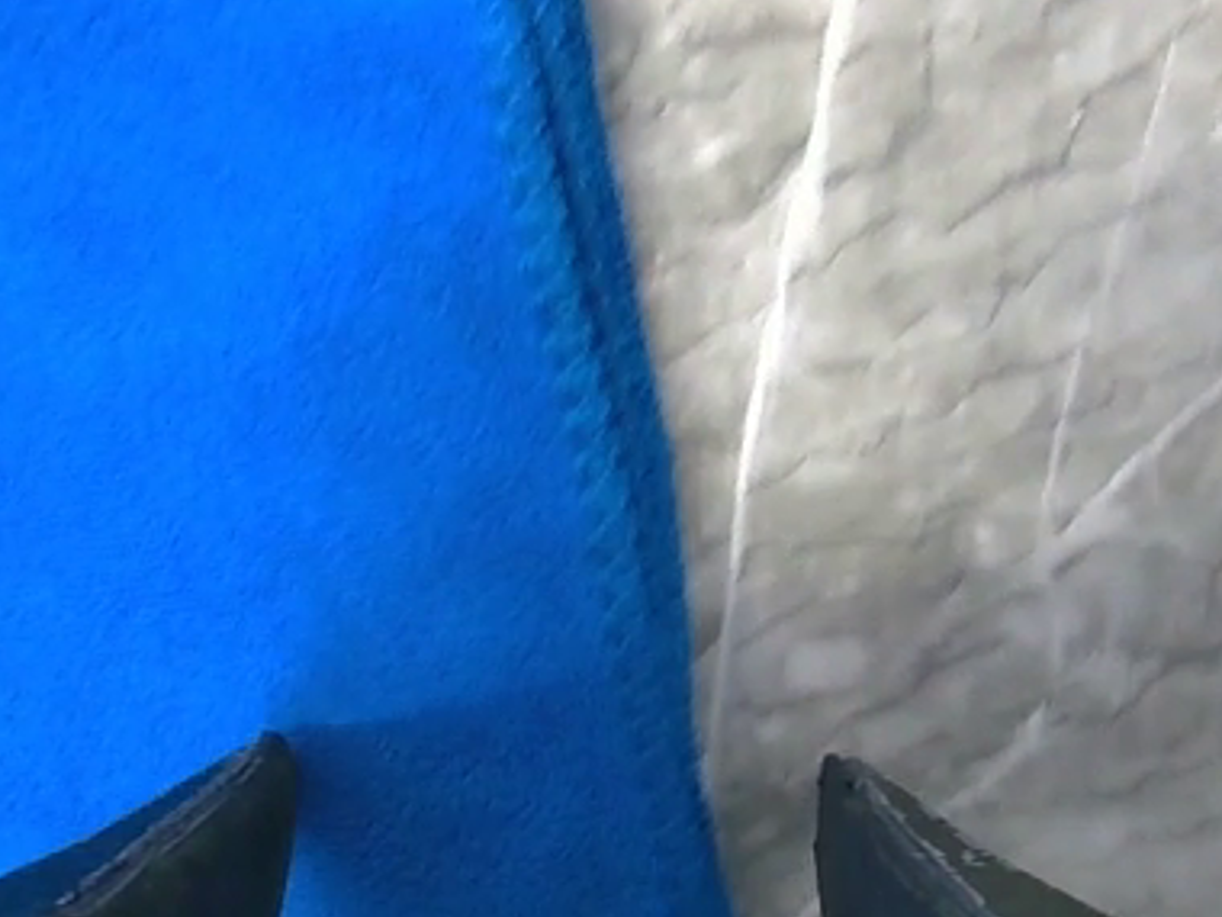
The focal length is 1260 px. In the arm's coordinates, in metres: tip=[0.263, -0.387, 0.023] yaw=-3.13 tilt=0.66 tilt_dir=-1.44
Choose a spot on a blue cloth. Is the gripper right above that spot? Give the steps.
Blue cloth: pixel (114, 365)
Spot straight below the gripper: (554, 768)
Offset right in the picture ≈ -0.049 m
Offset up in the picture ≈ 0.049 m
Picture right, in the arm's axes = (cos(yaw), sin(yaw)) = (cos(-3.13), sin(-3.13)) = (-1.000, -0.012)
Picture up, in the arm's axes = (-sin(yaw), cos(yaw)) = (0.012, -1.000)
Move = offset right · picture right + offset up · picture up = -0.049 · (-1.000, -0.012) + 0.049 · (0.012, -1.000) = (0.050, -0.048) m
New position = tip + move = (0.263, -0.387) + (0.050, -0.048) = (0.313, -0.435) m
Distance to move = √(0.050² + (-0.048)²) = 0.069 m
Lined up (within 0.02 m)? 0.069 ≥ 0.02, so no
